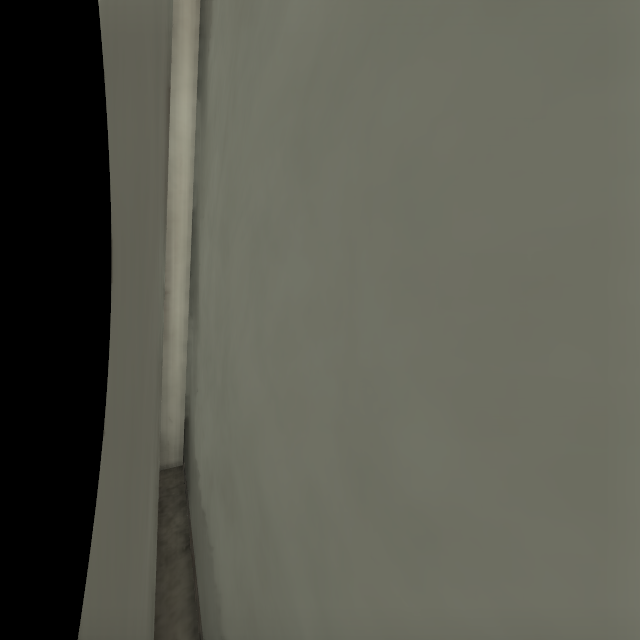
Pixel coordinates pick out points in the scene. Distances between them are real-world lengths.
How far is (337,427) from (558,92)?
0.174 m

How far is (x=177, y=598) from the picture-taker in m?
0.750

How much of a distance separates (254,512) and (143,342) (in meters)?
0.352

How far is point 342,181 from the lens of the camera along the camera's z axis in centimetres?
16.9

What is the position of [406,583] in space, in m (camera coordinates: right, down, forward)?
(0.039, 0.120, 0.118)

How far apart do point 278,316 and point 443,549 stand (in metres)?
0.203

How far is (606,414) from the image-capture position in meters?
0.066

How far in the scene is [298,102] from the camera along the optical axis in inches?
9.06

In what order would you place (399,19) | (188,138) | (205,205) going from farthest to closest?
(188,138), (205,205), (399,19)

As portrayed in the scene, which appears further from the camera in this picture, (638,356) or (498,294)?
(498,294)

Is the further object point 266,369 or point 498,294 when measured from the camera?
point 266,369

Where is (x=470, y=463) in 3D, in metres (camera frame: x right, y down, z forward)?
(0.055, 0.052, 0.095)

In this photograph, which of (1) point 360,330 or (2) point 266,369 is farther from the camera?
(2) point 266,369

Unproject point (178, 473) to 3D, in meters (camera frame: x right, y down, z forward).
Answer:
(-0.681, 0.739, 1.245)

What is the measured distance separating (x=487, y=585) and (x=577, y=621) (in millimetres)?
25

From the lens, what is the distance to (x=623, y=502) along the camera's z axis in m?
0.063

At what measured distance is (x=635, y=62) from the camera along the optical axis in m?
0.063

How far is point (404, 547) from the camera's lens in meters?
0.119

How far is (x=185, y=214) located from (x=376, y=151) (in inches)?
50.44

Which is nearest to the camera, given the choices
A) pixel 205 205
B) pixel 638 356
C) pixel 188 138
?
pixel 638 356

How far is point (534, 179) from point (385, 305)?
0.072 meters

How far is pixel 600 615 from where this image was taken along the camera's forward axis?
6.6 cm

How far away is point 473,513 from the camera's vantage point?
0.093 metres
